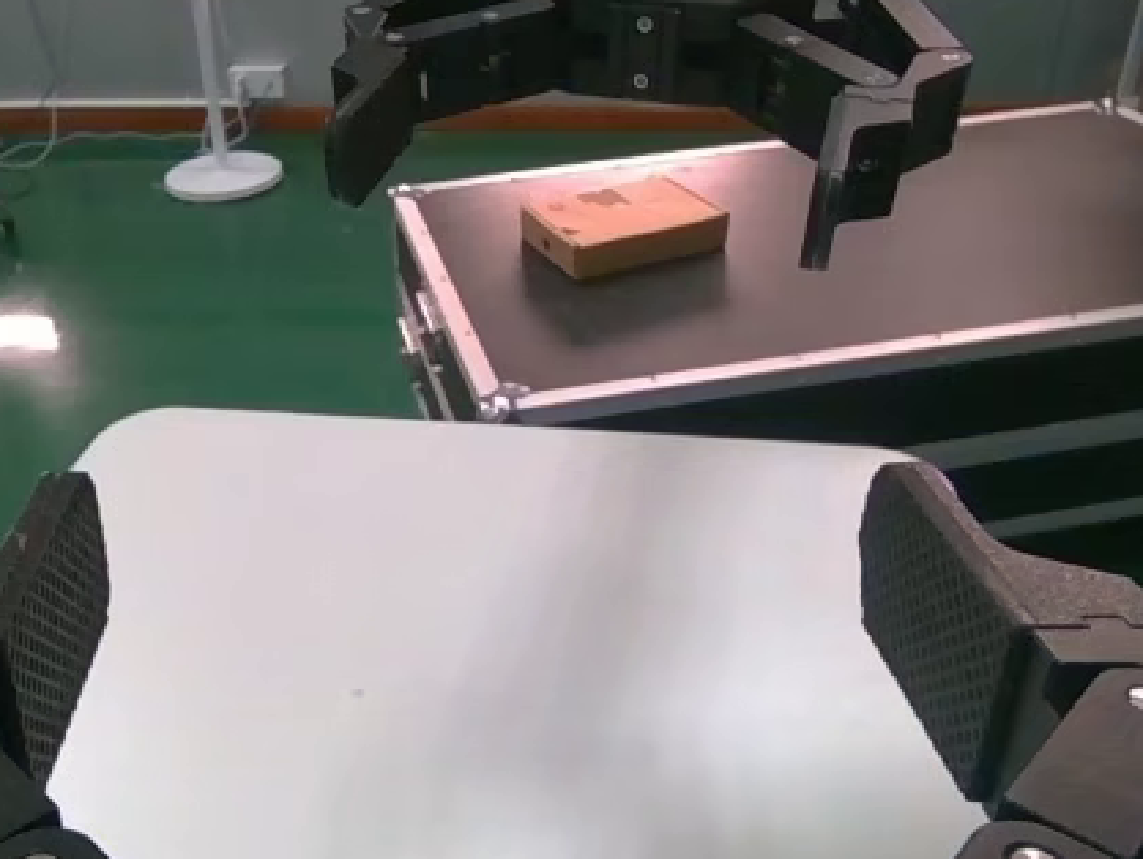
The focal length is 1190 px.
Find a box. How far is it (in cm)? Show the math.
Position in the image: (608, 231)
Edge pixels: (531, 247), (712, 205)
Size in the image = √((712 − 531)² + (247 − 205)²) = 186 px
Physical size ≈ 27.1 cm
Distance = focal length × physical size ÷ size in the image = 1190 × 27.1 ÷ 186 = 173.4 cm
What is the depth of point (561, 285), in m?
1.565
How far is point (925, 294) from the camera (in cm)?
153.4
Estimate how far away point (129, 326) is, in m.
2.710
